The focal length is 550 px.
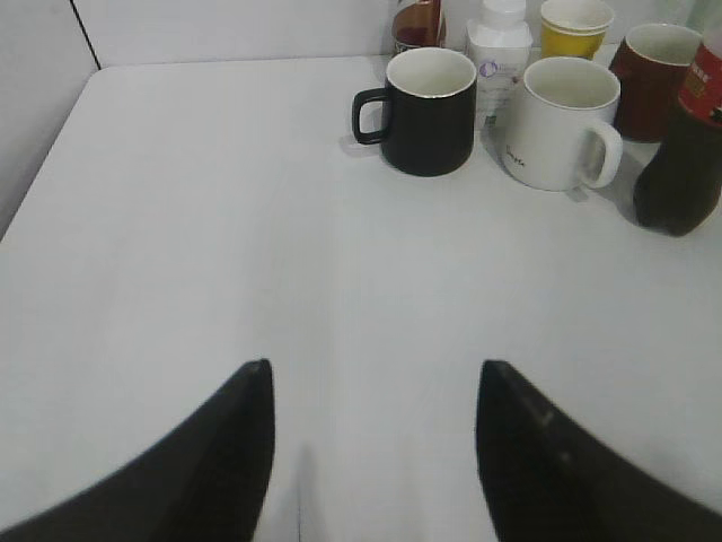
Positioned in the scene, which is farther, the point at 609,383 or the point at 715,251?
the point at 715,251

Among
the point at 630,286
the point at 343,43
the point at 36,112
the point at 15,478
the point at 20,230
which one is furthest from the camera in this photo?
the point at 343,43

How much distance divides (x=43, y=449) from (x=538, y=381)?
1.049 ft

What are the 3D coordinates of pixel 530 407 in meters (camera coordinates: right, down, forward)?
(0.029, 0.026, 0.095)

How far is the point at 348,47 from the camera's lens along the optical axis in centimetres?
67.1

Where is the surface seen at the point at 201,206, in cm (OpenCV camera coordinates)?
(-14.3, -4.2, 49.9)

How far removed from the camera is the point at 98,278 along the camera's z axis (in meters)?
0.443

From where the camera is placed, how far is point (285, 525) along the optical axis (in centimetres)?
31.6

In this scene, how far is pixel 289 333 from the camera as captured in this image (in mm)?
404

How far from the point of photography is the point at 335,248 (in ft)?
1.506

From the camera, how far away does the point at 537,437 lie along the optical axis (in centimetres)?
8.6

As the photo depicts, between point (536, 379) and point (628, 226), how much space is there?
7.06 inches

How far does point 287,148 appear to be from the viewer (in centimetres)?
55.4

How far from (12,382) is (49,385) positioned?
2.6cm

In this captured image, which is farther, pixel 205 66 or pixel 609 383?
pixel 205 66

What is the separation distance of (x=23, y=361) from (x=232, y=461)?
1.226ft

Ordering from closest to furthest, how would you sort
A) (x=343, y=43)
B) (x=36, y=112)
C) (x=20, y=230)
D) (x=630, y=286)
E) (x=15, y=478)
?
(x=15, y=478), (x=630, y=286), (x=20, y=230), (x=36, y=112), (x=343, y=43)

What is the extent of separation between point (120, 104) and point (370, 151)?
289 millimetres

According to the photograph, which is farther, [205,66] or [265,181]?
[205,66]

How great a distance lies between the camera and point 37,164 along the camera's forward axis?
576mm

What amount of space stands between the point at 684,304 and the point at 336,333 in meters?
0.257

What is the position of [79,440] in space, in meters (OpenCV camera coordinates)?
(-0.177, 0.119, 0.353)

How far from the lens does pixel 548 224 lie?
0.474m
